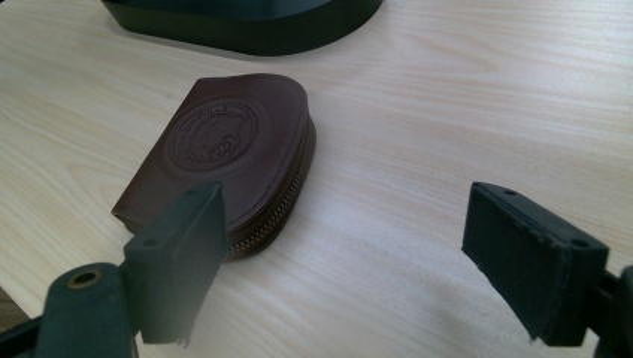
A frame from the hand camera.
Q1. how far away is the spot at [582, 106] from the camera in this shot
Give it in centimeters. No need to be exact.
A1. 17 centimeters

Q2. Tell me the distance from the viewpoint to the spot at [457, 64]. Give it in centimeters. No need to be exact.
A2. 20 centimeters

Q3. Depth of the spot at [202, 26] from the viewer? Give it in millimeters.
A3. 248 millimeters

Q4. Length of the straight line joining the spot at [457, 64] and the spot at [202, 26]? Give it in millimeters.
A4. 187 millimeters

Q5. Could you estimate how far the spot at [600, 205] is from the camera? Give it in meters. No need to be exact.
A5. 0.14 meters

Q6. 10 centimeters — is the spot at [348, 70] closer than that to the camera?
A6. No

